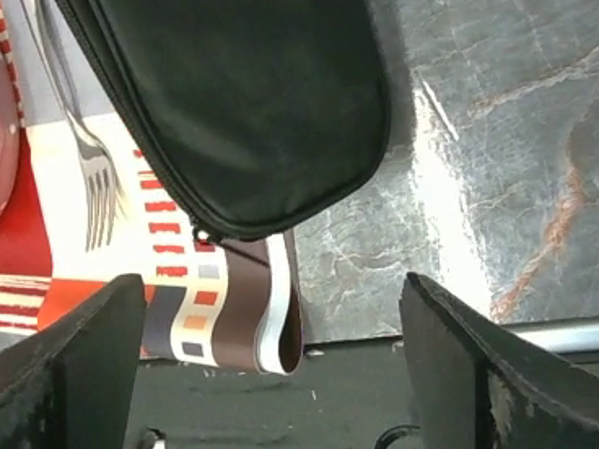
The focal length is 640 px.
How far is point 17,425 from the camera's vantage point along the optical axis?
77 mm

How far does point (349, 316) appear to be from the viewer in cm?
29.5

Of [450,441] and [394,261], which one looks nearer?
[450,441]

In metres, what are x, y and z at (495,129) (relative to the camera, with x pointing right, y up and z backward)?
(0.074, 0.036, -0.240)

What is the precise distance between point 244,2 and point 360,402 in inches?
7.32

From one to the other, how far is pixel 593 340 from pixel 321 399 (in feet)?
0.43

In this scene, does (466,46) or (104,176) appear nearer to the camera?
(466,46)

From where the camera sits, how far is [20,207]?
0.41 m

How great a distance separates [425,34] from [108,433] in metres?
0.19

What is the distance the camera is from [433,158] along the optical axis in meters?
0.26

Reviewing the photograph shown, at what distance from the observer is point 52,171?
0.38 m

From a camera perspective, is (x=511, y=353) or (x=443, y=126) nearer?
(x=511, y=353)

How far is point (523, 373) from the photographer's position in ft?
0.29

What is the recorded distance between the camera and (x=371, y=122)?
9.99 inches

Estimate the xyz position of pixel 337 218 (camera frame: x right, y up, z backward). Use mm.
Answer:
(17, 3, -286)

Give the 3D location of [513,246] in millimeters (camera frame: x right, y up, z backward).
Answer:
(82, -8, -247)

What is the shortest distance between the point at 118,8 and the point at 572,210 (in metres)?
0.17

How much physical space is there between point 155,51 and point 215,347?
0.16 meters

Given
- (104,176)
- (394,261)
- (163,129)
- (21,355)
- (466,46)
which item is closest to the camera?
(21,355)

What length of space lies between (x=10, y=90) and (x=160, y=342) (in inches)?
7.22

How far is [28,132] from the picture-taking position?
15.20 inches

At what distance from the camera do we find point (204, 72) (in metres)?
0.22

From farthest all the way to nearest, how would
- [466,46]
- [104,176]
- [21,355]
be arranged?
[104,176] > [466,46] > [21,355]
